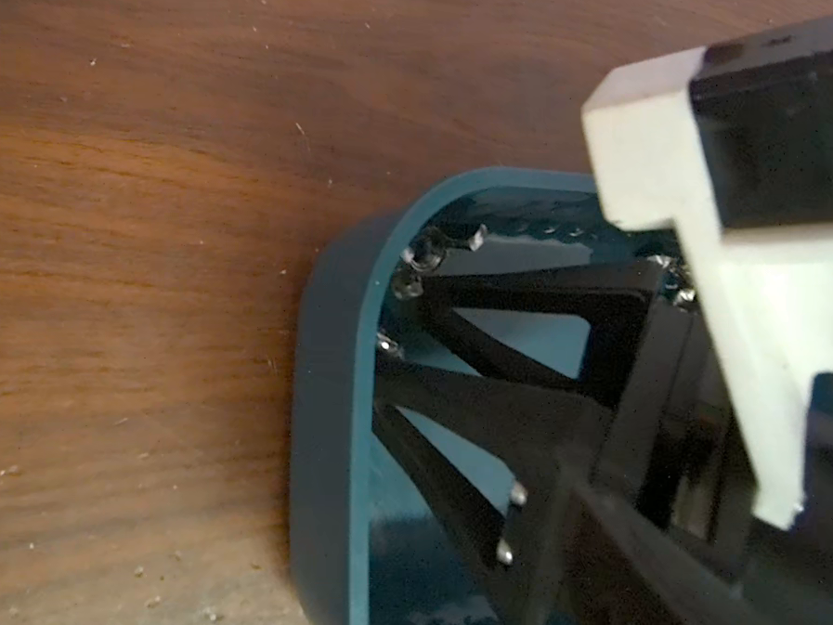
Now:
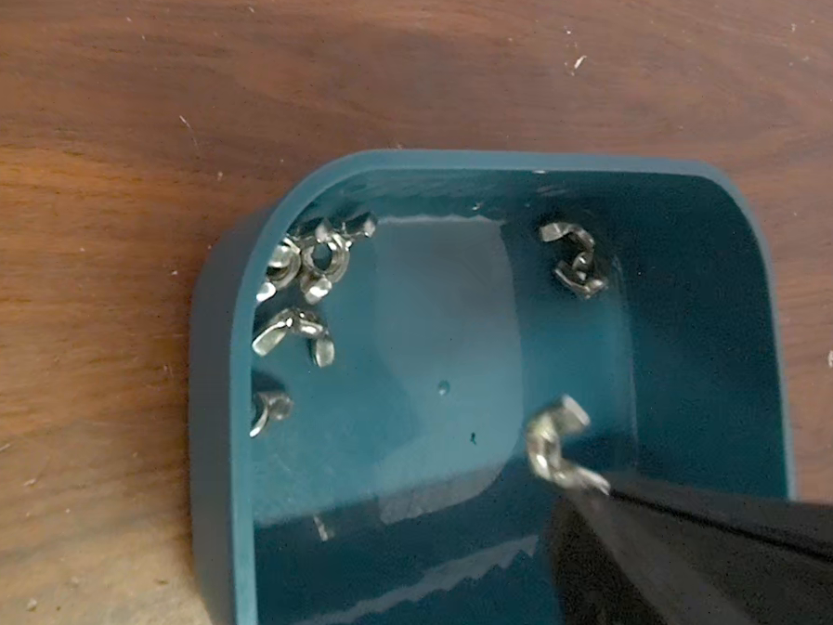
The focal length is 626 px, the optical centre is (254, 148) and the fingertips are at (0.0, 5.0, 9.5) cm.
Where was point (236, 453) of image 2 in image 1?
[356, 444]
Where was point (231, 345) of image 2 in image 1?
[362, 342]
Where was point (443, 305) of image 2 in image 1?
[543, 329]
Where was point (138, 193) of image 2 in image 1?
[254, 194]
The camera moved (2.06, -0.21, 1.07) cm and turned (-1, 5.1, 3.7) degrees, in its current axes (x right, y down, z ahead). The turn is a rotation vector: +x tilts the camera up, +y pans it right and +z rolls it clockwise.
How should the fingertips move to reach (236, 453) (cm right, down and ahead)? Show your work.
In image 1: (356, 444)
Lens distortion: small
Corrected for the turn = (356, 444) rotated by (1, -5.1, -3.7) degrees = (317, 422)
Shift in x = 317 - 236 = 81 px
Pixels from centre = 317 - 254 = 63 px
Depth = (focal length * move right - pixels from centre * move ahead) / shift = (626 * 2.06 - 63 * 1.07) / 81 = (1289.56 - 67.41) / 81 = 1222.15 / 81 = 15.1 cm
Right of the camera ≈ -0.4 cm
Down from the camera ≈ 6.8 cm
Offset = (right, down, depth) - fingertips = (-0.4, 6.8, 15.1) - (0.0, 5.0, 9.5) = (-0.4, 1.8, 5.6) cm
Between the fingers? no
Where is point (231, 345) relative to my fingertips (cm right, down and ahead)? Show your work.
In image 1: (362, 342)
Lens distortion: small
Corrected for the turn = (362, 342) rotated by (1, -5.1, -3.7) degrees = (317, 322)
Shift in x = 317 - 231 = 86 px
Pixels from centre = 317 - 254 = 63 px
Depth = (focal length * move right - pixels from centre * move ahead) / shift = (626 * 2.06 - 63 * 1.07) / 86 = (1289.56 - 67.41) / 86 = 1222.15 / 86 = 14.2 cm
Right of the camera ≈ -0.5 cm
Down from the camera ≈ 4.1 cm
Offset = (right, down, depth) - fingertips = (-0.5, 4.1, 14.2) - (0.0, 5.0, 9.5) = (-0.5, -0.9, 4.7) cm
Between the fingers? no
